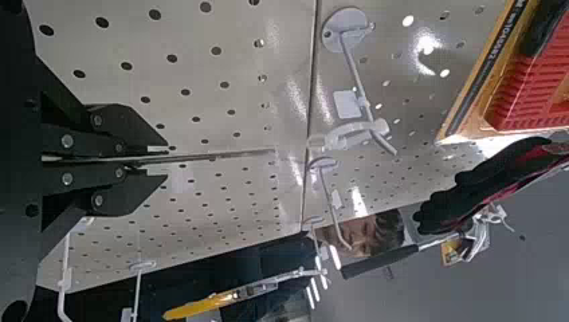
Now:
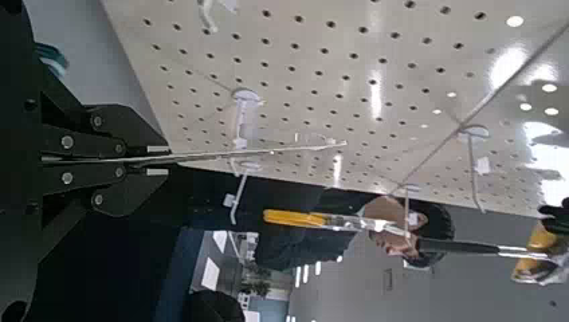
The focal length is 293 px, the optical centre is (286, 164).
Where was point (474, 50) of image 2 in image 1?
[250, 109]
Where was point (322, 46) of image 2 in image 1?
hidden
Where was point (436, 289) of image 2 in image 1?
[429, 262]
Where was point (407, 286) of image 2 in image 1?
[404, 270]
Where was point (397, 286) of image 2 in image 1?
[396, 273]
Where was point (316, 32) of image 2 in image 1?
hidden
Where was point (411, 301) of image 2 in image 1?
[413, 282]
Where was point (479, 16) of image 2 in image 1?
[225, 85]
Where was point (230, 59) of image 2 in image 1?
hidden
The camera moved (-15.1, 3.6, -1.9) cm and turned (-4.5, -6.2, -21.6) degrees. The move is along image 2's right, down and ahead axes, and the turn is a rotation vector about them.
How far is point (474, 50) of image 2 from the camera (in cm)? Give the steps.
Same point in image 1: (250, 109)
Lens distortion: small
Without the rotation = (250, 109) rotated by (4.5, 6.2, 21.6) degrees = (308, 82)
Shift in x = 308 − 474 = -166 px
Pixels from centre = 308 − 286 = 22 px
Depth = (focal length × move right − pixels from centre × move ahead) ÷ shift = (293 × (-15.1) − 22 × (-1.9)) ÷ (-166) = (-4424.3 − (-41.8)) ÷ (-166) = -4382.5 ÷ (-166) = 26.4 cm
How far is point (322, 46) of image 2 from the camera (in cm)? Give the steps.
Same point in image 1: hidden, so can't triangulate
Depth ≈ 27.7 cm
